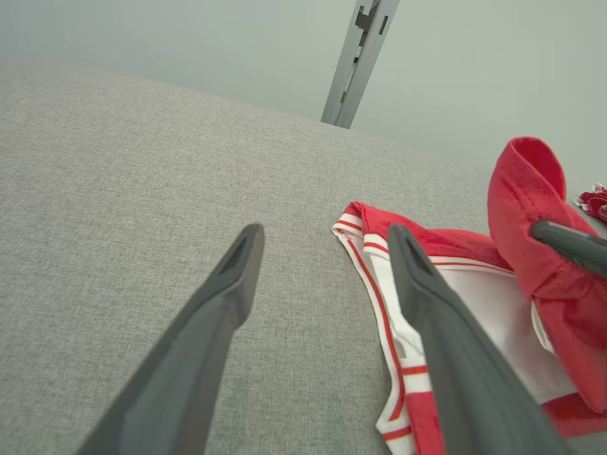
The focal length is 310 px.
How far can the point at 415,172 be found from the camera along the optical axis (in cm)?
36.4

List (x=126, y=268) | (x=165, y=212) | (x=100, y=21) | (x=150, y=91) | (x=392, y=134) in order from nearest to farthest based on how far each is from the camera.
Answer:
1. (x=126, y=268)
2. (x=165, y=212)
3. (x=150, y=91)
4. (x=100, y=21)
5. (x=392, y=134)

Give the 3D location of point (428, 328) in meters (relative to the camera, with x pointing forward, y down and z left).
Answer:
(0.072, 0.024, -0.029)

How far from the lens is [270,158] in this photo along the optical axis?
30.1cm

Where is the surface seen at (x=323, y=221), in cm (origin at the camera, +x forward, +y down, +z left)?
(25.1, -0.5, -1.7)

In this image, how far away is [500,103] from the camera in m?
0.714

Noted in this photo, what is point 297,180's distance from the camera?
0.284 m

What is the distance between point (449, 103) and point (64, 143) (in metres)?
0.750

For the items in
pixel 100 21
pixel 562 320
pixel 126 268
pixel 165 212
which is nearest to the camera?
pixel 562 320

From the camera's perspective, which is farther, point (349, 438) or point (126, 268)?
point (126, 268)

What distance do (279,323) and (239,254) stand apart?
10.2 centimetres

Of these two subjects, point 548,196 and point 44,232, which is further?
point 44,232

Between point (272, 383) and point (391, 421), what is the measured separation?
0.206ft

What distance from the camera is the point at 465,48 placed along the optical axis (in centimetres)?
63.0

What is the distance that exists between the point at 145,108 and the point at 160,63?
15.62 inches

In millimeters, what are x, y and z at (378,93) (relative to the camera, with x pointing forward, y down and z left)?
(688, -308, -173)

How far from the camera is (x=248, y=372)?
16.0cm

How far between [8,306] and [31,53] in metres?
0.709

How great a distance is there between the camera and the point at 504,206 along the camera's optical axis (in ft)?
0.552

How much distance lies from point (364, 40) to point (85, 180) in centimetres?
60.9

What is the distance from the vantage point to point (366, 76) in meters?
0.663

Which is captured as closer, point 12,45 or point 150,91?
point 150,91

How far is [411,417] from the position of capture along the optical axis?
0.476 feet
